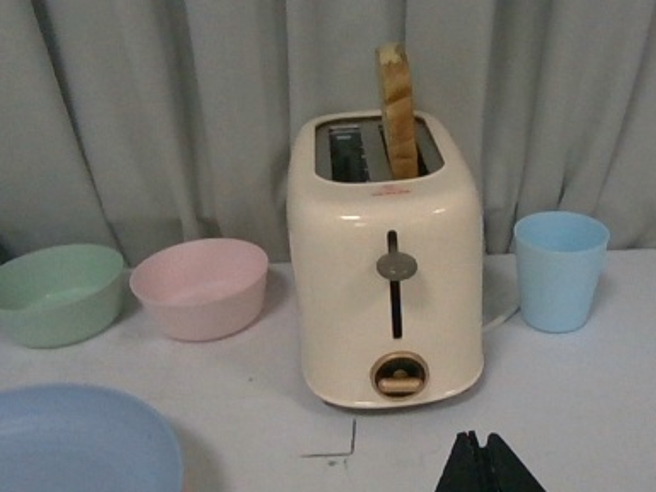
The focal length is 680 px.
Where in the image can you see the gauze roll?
I can't see the gauze roll here.

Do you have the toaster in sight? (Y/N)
Y

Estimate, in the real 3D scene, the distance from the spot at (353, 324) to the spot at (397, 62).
Going straight from the spot at (353, 324) to the spot at (397, 62) covers 0.174 m.

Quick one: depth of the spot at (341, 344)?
From where the picture was taken, the spot at (341, 344) is about 0.441 m away.

